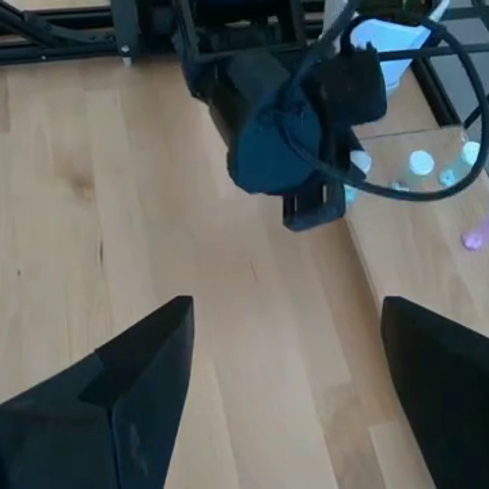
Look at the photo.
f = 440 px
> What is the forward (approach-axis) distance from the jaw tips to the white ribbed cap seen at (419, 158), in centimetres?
37.1 centimeters
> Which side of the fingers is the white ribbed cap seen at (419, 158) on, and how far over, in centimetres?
Right: 17.4 centimeters
